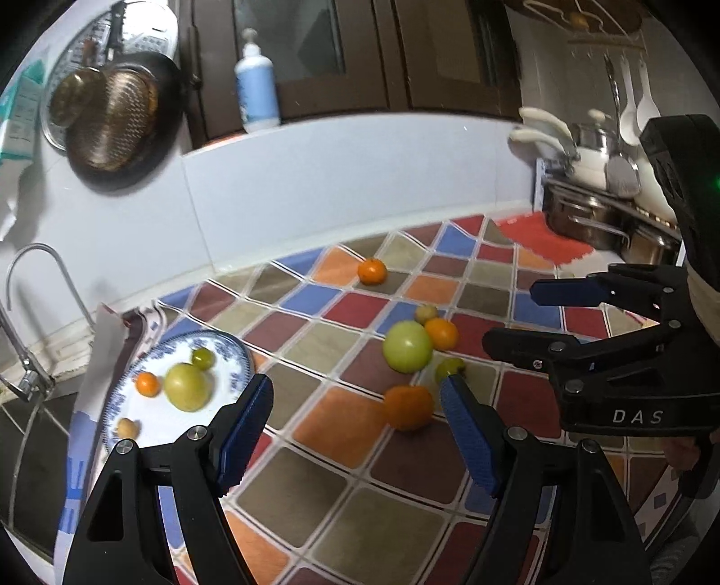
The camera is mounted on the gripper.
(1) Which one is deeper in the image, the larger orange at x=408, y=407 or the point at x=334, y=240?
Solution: point at x=334, y=240
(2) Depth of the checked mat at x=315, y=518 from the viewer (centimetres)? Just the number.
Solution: 15.4
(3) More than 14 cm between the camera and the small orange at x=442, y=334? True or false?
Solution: True
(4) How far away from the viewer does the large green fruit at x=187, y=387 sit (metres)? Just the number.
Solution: 0.224
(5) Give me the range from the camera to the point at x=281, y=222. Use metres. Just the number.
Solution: 0.421
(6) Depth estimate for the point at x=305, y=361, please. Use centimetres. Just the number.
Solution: 29.2
